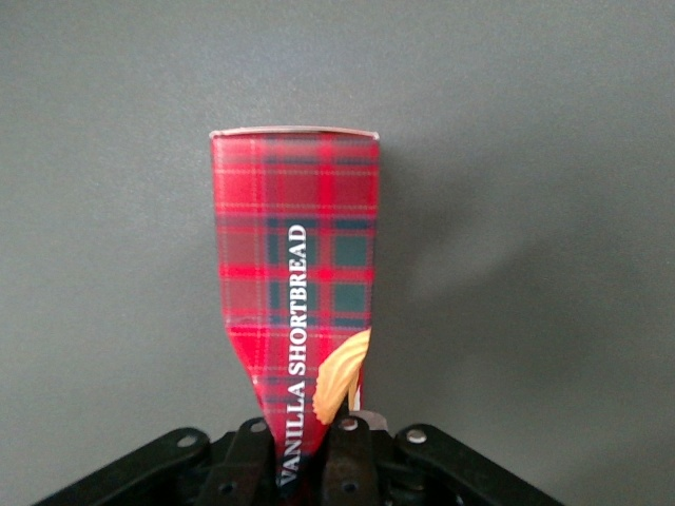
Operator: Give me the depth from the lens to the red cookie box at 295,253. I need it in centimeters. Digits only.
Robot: 10.1
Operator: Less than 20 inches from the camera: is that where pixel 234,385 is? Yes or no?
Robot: yes
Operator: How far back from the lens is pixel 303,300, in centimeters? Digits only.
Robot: 10.3
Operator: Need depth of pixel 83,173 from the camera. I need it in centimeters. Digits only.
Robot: 20.4
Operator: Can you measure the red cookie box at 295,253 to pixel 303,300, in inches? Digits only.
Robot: 0.5
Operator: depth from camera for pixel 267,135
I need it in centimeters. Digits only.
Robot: 9.4
